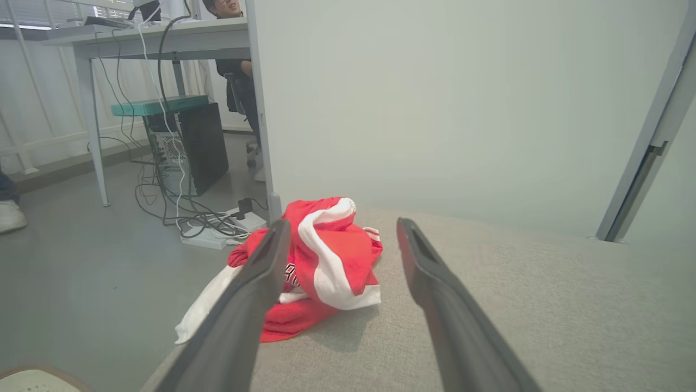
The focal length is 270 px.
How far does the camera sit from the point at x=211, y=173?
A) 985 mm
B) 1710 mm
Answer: B) 1710 mm
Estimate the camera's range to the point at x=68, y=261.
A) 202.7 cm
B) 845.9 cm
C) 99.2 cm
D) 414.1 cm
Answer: C) 99.2 cm
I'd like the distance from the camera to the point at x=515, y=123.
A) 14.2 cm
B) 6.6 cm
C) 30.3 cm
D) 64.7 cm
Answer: D) 64.7 cm
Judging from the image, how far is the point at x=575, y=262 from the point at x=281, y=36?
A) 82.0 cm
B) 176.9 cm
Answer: A) 82.0 cm
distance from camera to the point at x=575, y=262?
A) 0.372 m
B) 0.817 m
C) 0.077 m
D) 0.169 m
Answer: A) 0.372 m
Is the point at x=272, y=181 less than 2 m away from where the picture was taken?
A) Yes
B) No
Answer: A) Yes
